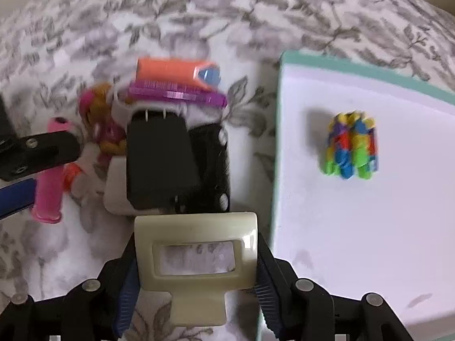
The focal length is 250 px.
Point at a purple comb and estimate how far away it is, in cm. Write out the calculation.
Pixel: (179, 96)
Endpoints: (128, 88), (226, 98)
Apparent size = √((226 - 128)² + (98 - 88)²) = 99 px
Physical size ≈ 7.8 cm
Depth = focal length × physical size / apparent size = 250 × 7.8 / 99 = 19.7 cm
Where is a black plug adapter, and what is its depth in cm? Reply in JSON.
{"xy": [156, 164], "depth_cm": 13.6}
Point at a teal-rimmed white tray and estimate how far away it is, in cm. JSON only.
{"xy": [276, 149], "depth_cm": 15.6}
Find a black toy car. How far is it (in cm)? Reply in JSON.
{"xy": [214, 172], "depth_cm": 15.6}
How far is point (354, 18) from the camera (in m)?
0.219
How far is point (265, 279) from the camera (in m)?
0.086
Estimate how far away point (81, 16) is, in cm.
31.4
